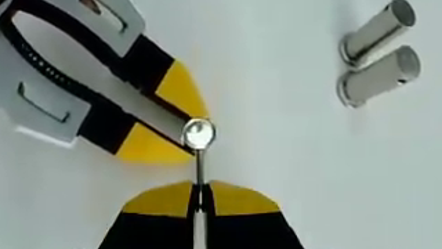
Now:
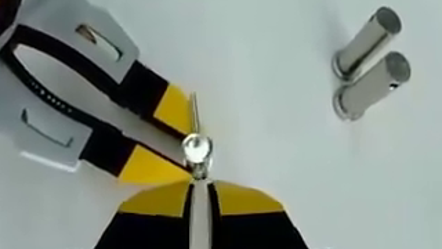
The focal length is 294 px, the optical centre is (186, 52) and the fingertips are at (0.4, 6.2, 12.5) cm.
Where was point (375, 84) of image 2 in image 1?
[383, 76]
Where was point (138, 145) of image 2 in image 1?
[138, 123]
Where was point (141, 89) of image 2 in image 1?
[144, 63]
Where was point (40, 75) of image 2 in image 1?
[39, 45]
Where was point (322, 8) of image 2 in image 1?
out of view
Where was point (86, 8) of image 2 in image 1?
out of view
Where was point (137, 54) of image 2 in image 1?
[143, 27]
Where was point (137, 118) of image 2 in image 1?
[138, 93]
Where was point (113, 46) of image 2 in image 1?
[118, 17]
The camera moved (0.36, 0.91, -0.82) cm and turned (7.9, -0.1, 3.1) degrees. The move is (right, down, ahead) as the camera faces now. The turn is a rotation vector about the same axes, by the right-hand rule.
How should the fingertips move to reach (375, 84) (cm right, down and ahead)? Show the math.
In image 1: (383, 76)
Lens distortion: too large to triangulate
Depth by eye ≈ 14.2 cm
Right of the camera ≈ 10.8 cm
Down from the camera ≈ 1.8 cm
Offset = (right, down, depth) − fingertips = (10.8, 1.8, 14.2) − (0.4, 6.2, 12.5) = (10.4, -4.4, 1.7) cm
Between the fingers? no
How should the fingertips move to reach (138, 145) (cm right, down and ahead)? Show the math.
In image 1: (138, 123)
Lens distortion: too large to triangulate
Depth by eye ≈ 13.7 cm
Right of the camera ≈ -2.3 cm
Down from the camera ≈ 4.6 cm
Offset = (right, down, depth) − fingertips = (-2.3, 4.6, 13.7) − (0.4, 6.2, 12.5) = (-2.7, -1.6, 1.2) cm
Between the fingers? maybe
